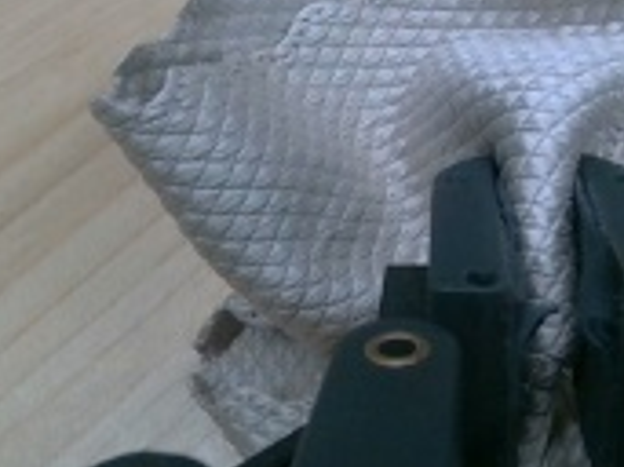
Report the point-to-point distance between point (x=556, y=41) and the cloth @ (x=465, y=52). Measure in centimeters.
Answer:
1.3 cm
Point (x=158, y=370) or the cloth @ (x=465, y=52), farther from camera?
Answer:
point (x=158, y=370)
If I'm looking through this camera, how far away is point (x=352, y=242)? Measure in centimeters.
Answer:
11.4 cm
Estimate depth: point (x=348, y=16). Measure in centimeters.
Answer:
10.8 cm
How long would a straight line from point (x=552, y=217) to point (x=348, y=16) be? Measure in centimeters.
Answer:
4.0 cm
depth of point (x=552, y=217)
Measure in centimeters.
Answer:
9.2 cm
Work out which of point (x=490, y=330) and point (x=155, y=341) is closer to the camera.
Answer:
point (x=490, y=330)
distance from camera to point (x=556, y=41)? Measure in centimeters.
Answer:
10.2 cm
